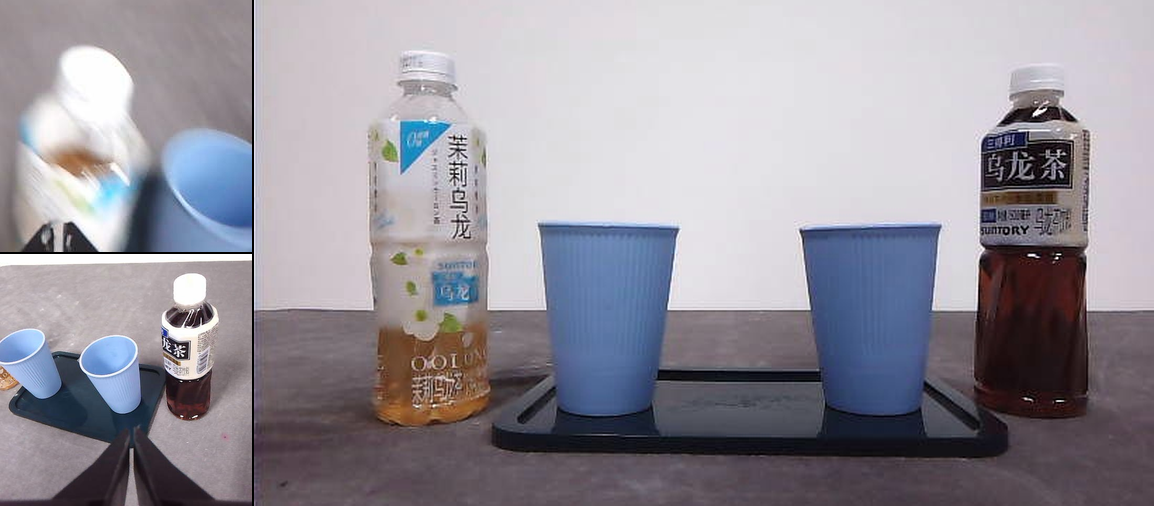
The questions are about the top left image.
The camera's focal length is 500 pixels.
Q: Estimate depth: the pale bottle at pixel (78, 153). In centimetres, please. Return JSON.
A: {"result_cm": 24.1}
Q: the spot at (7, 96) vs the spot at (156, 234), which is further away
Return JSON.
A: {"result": "spot at (7, 96)"}
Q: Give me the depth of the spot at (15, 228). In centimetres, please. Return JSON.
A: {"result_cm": 40.1}
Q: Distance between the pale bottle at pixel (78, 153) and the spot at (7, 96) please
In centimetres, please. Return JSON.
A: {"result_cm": 29.2}
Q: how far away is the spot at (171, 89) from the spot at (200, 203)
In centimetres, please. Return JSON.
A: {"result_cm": 21.0}
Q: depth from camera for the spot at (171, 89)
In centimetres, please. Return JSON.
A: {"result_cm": 57.9}
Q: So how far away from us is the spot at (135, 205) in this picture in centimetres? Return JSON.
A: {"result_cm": 44.5}
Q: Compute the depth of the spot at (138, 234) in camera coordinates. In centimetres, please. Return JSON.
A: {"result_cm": 42.3}
